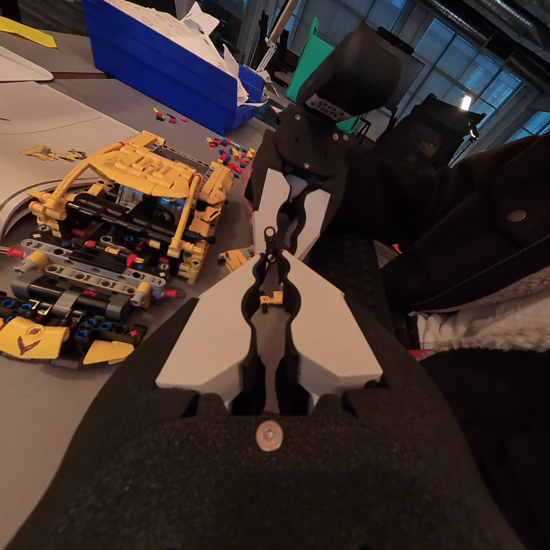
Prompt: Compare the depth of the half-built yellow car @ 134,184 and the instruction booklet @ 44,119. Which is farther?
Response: the instruction booklet

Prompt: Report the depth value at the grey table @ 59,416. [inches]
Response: about 4.8 in

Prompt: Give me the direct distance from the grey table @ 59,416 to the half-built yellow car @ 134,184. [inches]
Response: about 5.8 in

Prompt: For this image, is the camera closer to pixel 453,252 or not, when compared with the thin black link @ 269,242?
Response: no

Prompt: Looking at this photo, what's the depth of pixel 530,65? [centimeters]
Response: about 420.8 cm

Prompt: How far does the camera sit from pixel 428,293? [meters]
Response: about 0.319 m

